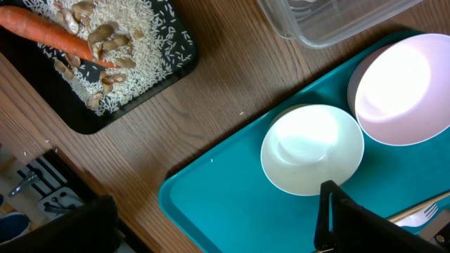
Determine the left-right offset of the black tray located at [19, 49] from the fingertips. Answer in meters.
Left by 0.249 m
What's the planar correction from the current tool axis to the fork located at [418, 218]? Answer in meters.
Right by 0.297 m, down by 0.208 m
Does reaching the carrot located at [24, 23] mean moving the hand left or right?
Left
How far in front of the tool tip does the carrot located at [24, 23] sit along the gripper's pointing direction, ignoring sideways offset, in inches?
7.8 in
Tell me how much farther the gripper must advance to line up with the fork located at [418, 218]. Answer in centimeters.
18.2 cm
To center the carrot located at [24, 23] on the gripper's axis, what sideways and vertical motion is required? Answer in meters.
Left by 0.218 m, up by 0.065 m
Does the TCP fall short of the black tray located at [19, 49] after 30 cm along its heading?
No
